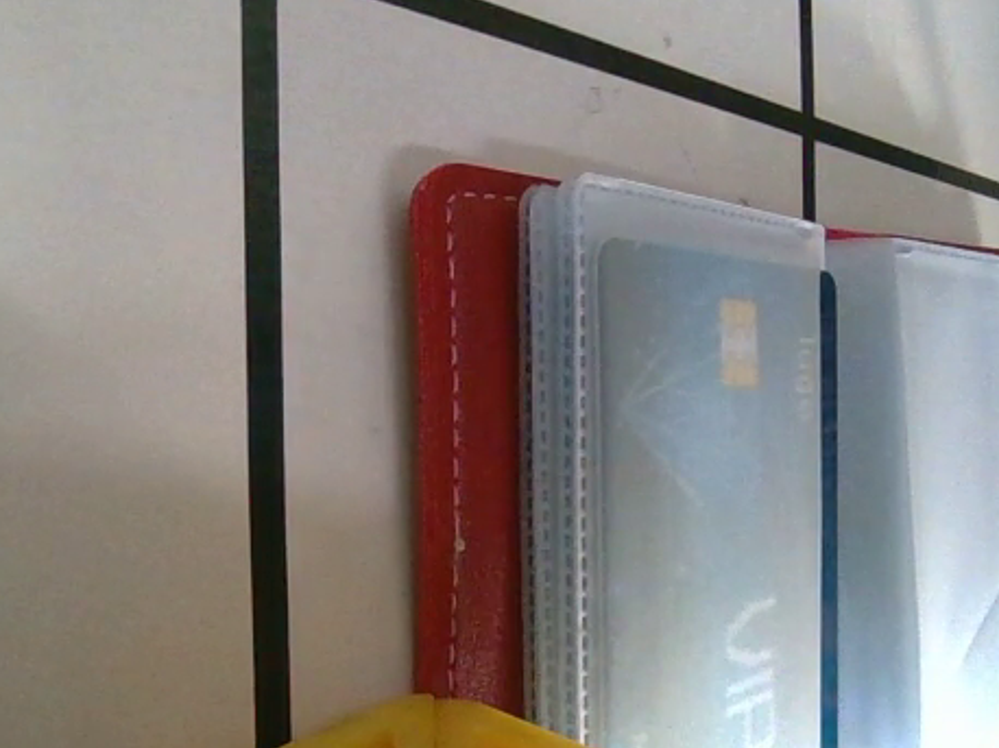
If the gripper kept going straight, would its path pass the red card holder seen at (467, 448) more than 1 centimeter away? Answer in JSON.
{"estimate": true}
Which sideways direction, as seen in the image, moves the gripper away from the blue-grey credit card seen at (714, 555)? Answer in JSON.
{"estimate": "left"}
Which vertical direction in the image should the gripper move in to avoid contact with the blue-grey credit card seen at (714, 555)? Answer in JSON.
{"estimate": "down"}
